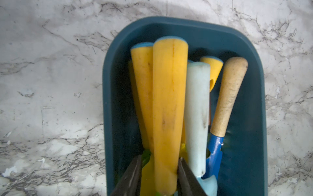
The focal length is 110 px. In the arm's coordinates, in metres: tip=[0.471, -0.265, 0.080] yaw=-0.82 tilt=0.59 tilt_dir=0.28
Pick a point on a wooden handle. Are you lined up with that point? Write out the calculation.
Wooden handle: at (228, 97)
Where the gripper would land: (157, 161)
Offset right in the image ~ 0.088 m
Offset up in the image ~ 0.055 m
Image right, in the arm's axes = (cos(yaw), sin(yaw)) = (cos(-0.82), sin(-0.82)) = (0.682, -0.731)
Image up, in the arm's axes = (-sin(yaw), cos(yaw)) = (0.731, 0.682)
Move = offset right * image right + offset up * image up = 0.088 * (0.682, -0.731) + 0.055 * (0.731, 0.682) = (0.100, -0.027) m
Goal = tip + move = (0.471, -0.265) + (0.100, -0.027) = (0.571, -0.292) m
Length of the move = sqrt(0.100**2 + (-0.027)**2) = 0.104 m
Lined up (within 0.02 m)? 0.104 >= 0.02, so no
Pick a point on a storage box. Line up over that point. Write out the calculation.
Storage box: at (108, 102)
Where the gripper would land: (157, 161)
Offset right in the image ~ -0.039 m
Offset up in the image ~ 0.049 m
Image right, in the arm's axes = (cos(yaw), sin(yaw)) = (cos(-0.82), sin(-0.82)) = (0.682, -0.731)
Image up, in the arm's axes = (-sin(yaw), cos(yaw)) = (0.731, 0.682)
Move = offset right * image right + offset up * image up = -0.039 * (0.682, -0.731) + 0.049 * (0.731, 0.682) = (0.009, 0.062) m
Goal = tip + move = (0.471, -0.265) + (0.009, 0.062) = (0.480, -0.203) m
Length of the move = sqrt(0.009**2 + 0.062**2) = 0.063 m
Lined up already (within 0.02 m)? 0.063 >= 0.02, so no
